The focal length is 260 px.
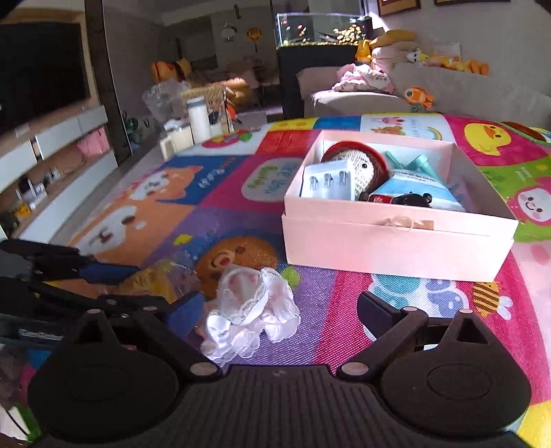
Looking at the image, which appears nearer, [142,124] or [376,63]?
[376,63]

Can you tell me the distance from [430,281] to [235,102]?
7.312 ft

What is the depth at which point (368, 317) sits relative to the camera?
114 mm

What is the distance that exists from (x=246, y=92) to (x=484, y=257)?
2549mm

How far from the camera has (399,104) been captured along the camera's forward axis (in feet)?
4.05

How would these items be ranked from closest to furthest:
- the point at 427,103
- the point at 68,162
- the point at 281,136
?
the point at 281,136 → the point at 427,103 → the point at 68,162

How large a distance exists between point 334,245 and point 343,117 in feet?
1.43

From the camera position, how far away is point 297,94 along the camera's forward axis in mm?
2133

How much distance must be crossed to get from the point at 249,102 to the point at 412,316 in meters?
2.59

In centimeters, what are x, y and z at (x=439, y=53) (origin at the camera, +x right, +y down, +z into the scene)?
(108.9, -121.5, 116.2)

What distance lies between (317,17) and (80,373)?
2835 mm

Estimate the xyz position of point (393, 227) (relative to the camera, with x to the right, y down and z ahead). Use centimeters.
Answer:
(8.4, -0.4, 17.5)

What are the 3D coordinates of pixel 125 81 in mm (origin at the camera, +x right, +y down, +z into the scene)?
(-2082, -2051, 2584)

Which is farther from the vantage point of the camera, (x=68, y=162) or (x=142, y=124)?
(x=142, y=124)

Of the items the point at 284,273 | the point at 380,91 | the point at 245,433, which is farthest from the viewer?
the point at 380,91

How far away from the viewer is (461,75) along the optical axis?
90.0 centimetres

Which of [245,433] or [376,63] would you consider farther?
[376,63]

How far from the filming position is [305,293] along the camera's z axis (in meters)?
0.20

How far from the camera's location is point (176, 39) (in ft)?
13.24

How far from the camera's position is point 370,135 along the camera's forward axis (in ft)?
1.05

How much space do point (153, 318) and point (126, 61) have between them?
4.04 metres

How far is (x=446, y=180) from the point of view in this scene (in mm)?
308

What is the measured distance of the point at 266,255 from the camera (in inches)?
9.59
